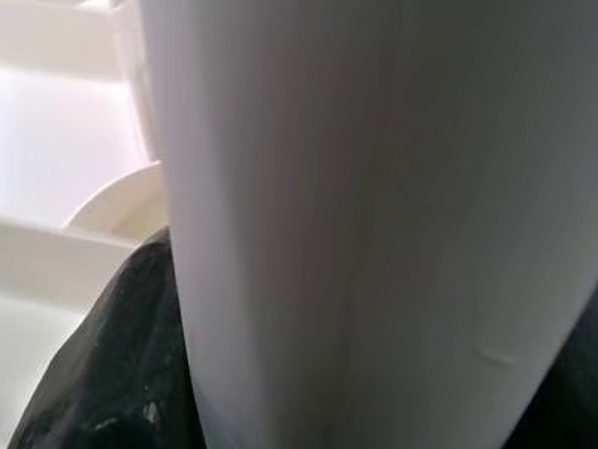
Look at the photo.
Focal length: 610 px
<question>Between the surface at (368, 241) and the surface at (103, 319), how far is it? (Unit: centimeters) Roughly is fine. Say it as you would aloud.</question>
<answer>Three centimetres</answer>
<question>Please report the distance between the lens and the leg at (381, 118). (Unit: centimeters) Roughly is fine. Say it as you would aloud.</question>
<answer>Five centimetres</answer>
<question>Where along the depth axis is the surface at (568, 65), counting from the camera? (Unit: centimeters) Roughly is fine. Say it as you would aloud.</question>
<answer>Five centimetres</answer>
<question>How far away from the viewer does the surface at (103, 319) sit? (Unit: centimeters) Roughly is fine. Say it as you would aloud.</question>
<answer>Six centimetres</answer>
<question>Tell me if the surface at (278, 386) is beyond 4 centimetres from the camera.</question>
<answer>Yep</answer>
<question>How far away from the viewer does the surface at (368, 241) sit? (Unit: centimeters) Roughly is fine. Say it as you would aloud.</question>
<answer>Six centimetres</answer>
